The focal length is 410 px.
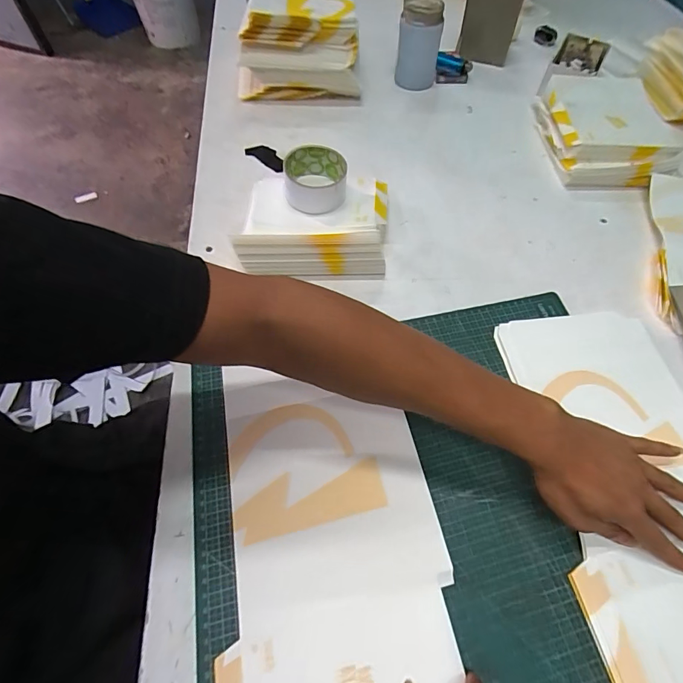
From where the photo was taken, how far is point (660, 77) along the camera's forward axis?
2.402ft

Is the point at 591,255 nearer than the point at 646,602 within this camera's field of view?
No

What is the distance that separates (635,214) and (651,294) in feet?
0.515

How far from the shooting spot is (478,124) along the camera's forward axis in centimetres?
69.7

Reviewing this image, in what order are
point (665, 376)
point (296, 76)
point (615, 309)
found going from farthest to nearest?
point (296, 76)
point (615, 309)
point (665, 376)

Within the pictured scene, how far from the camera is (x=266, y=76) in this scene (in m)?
0.716

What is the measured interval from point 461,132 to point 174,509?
0.704 m

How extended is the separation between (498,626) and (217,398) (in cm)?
32.3

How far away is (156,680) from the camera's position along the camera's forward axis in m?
0.332

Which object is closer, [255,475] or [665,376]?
[255,475]

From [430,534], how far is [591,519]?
0.129 metres

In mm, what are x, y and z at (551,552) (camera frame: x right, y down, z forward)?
(187, 185, 362)

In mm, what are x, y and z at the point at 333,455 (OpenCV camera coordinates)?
(-6, 107, 402)

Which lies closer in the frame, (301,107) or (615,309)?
(615,309)

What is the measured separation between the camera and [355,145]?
719 mm

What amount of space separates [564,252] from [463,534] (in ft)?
1.307

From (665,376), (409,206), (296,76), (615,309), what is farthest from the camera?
(296,76)

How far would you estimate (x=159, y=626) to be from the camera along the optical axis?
349 mm

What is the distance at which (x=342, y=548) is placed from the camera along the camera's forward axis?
357 millimetres

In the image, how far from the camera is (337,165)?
0.558 meters

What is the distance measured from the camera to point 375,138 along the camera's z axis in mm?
735

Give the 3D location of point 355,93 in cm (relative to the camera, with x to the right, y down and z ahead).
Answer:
(2.9, -47.0, 74.2)

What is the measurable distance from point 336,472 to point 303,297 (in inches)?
7.42
